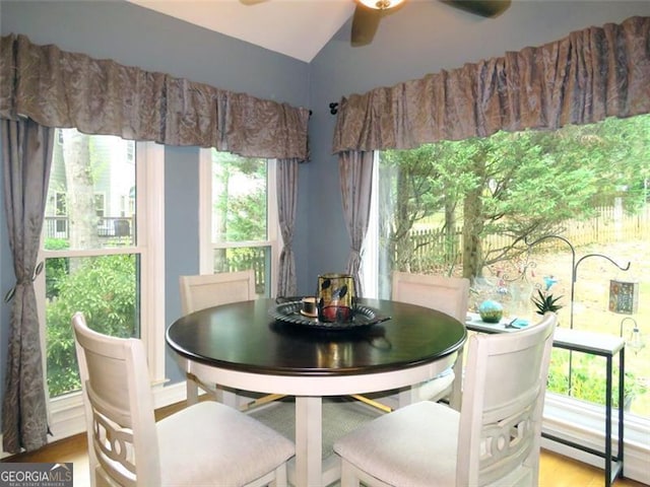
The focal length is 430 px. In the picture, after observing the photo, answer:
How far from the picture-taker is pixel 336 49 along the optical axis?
11.6 feet

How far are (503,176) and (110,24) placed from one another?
8.58ft

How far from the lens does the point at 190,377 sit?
2068mm

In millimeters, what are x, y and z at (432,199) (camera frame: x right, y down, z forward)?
(781, -322, 3111)

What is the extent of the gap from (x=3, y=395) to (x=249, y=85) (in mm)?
2575

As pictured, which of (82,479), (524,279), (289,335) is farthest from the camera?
(524,279)

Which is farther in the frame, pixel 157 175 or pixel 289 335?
pixel 157 175

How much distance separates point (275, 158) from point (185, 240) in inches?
39.3

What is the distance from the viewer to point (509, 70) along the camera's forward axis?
2395 millimetres

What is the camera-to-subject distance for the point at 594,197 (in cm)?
239

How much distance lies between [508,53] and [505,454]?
6.90 feet

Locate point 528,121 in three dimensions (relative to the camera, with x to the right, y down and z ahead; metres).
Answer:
(1.11, -0.67, 2.32)

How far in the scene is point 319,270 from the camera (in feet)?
12.4

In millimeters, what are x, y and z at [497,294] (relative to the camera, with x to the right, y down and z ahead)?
(1119, 333, 2773)

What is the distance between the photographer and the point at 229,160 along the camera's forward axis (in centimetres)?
333

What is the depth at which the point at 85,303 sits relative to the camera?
8.73ft

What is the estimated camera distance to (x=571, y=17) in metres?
2.27

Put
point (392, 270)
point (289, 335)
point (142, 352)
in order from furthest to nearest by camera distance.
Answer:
1. point (392, 270)
2. point (289, 335)
3. point (142, 352)

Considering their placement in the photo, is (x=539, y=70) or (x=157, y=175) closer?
(x=539, y=70)

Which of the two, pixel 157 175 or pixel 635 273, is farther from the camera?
pixel 157 175

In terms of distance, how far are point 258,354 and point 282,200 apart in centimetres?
232

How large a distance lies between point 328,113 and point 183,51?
124 centimetres

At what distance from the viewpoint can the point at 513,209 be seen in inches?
106
